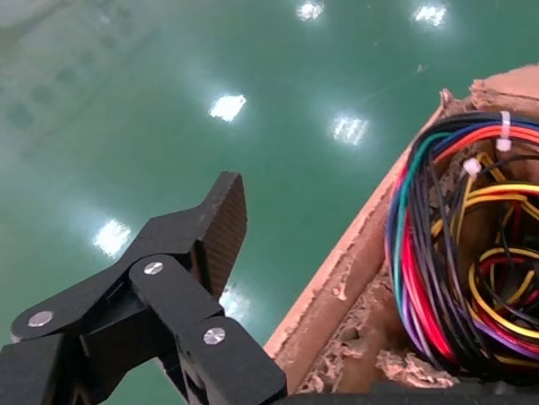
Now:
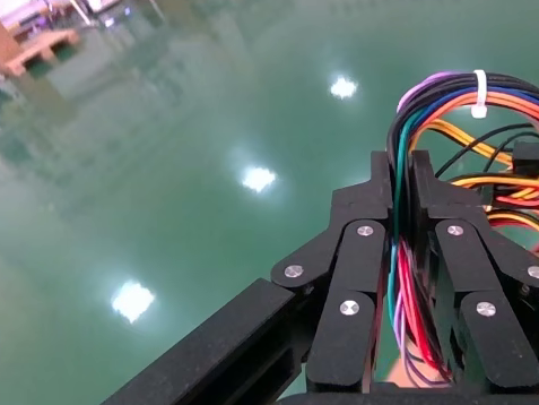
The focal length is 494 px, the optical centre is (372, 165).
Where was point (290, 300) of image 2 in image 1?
on the gripper
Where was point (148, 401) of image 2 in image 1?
on the gripper
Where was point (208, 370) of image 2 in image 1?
on the gripper
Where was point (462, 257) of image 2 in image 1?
on the gripper
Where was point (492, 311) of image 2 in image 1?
on the gripper
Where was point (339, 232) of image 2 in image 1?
on the gripper
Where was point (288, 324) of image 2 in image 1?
on the gripper
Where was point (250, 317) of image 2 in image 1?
on the gripper
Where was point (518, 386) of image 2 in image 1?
on the gripper
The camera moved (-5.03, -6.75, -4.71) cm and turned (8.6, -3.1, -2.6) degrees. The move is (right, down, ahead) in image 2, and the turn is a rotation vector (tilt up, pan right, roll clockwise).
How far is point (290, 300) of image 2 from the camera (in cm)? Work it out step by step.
Match in image 1: it moves with the camera, so can't triangulate
Depth ≈ 10.0 cm
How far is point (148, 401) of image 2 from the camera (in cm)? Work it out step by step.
Match in image 1: it moves with the camera, so can't triangulate
Depth ≈ 7.5 cm
